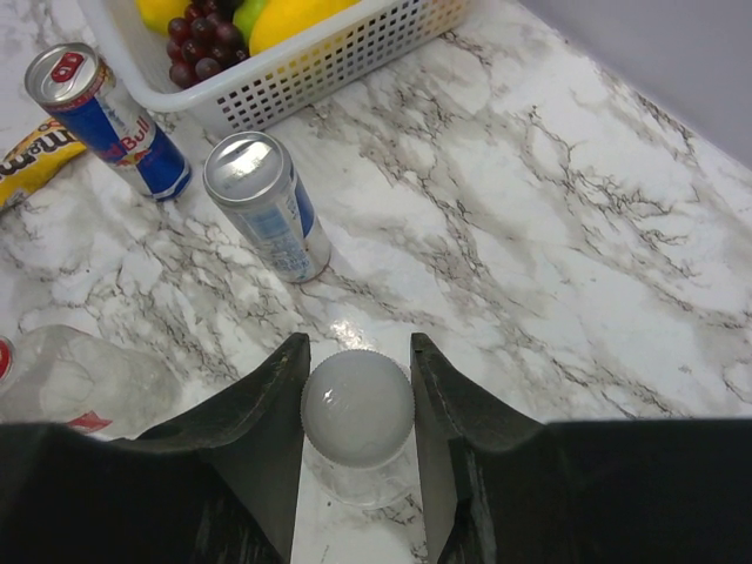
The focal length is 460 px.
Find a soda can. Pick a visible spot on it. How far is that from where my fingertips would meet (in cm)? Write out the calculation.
Where the fingertips would meet: at (360, 345), depth ≈ 14.9 cm
Soda can: at (68, 79), depth ≈ 30.2 cm
Forward = object depth − fingertip depth = 30.2 − 14.9 = 15.3 cm
Right of the fingertips ≈ -20.0 cm
Down from the fingertips ≈ -15.6 cm
Distance = √(forward² + right² + down²) = √(15.3² + (-20.0)² + (-15.6)²) = 29.6 cm
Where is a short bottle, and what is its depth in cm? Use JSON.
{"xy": [66, 376], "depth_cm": 26.0}
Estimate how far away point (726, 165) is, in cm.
38.4
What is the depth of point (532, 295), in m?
0.361
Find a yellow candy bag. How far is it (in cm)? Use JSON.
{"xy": [40, 155], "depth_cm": 42.1}
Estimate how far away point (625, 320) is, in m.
0.348
